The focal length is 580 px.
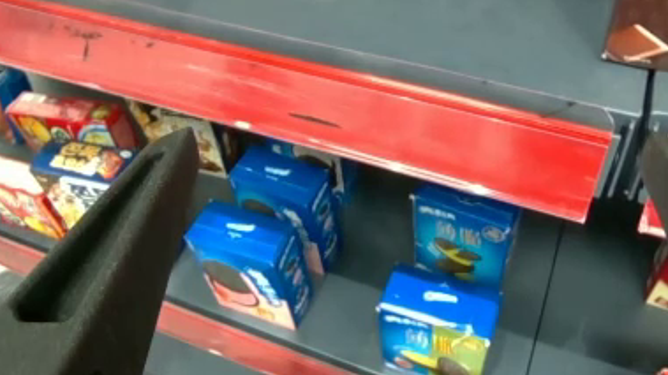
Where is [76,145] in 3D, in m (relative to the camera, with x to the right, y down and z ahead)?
(-0.246, -0.041, 0.580)

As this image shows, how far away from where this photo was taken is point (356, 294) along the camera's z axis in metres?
0.605

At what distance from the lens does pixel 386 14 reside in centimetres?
27.6

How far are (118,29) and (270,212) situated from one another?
0.287m

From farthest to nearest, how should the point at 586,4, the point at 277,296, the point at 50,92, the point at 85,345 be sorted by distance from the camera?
the point at 50,92
the point at 277,296
the point at 586,4
the point at 85,345

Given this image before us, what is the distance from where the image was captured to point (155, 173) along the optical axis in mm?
106

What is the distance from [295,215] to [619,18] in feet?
1.221

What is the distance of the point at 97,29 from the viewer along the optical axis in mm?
298

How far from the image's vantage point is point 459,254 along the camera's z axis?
0.557 m

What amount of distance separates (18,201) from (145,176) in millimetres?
604

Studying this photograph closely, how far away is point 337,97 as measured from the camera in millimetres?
260

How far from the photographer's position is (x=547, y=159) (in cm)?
22.8

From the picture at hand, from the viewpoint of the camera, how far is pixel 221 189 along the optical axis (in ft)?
2.318

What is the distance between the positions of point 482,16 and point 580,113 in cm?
7.3

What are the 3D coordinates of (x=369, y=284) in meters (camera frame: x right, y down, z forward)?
(0.036, 0.100, 0.610)

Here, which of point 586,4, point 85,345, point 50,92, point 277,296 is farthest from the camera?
point 50,92

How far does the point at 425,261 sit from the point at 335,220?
10.0 cm

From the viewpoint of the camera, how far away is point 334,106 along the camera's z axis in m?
0.264

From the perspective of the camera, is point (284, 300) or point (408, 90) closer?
point (408, 90)

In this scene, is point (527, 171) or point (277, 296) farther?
point (277, 296)

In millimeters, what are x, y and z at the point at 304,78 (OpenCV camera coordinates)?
(-13, -49, 262)

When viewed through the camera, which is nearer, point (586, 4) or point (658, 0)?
point (658, 0)

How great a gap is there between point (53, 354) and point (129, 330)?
1.7cm
